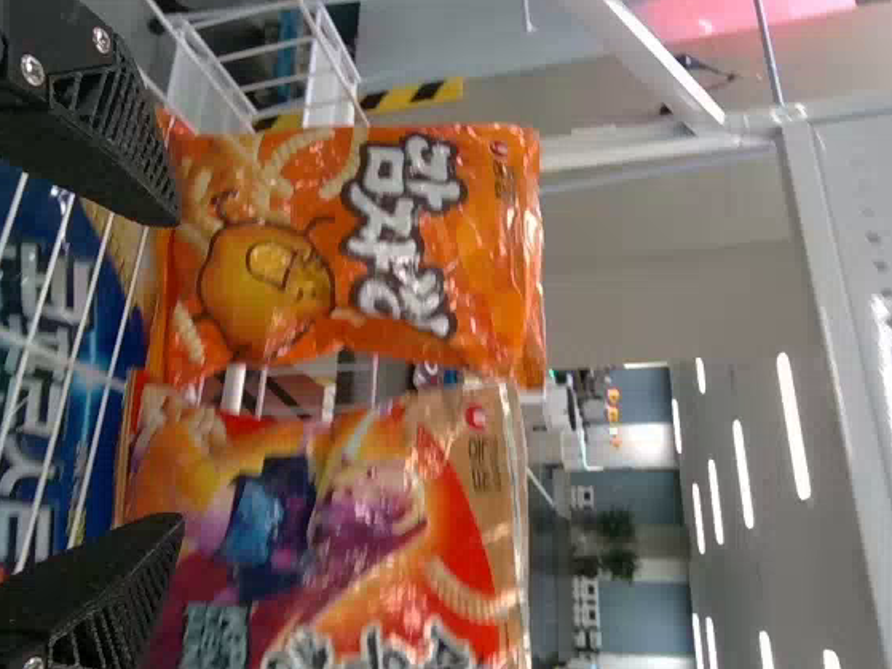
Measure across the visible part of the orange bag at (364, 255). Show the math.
True span: about 21.5 cm
Endpoints: (157, 254), (540, 256)
Apparent span = sqrt((540 - 157)^2 + (256 - 254)^2) = 383 px
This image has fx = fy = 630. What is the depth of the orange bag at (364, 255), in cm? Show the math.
Depth = focal length * true span / apparent span = 630 * 21.5 / 383 = 35.4 cm
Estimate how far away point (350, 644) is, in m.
0.265
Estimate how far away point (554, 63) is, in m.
1.813
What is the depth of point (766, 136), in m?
0.369
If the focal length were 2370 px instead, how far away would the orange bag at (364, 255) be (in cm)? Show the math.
Depth = focal length * true span / apparent span = 2370 * 21.5 / 383 = 133.0 cm
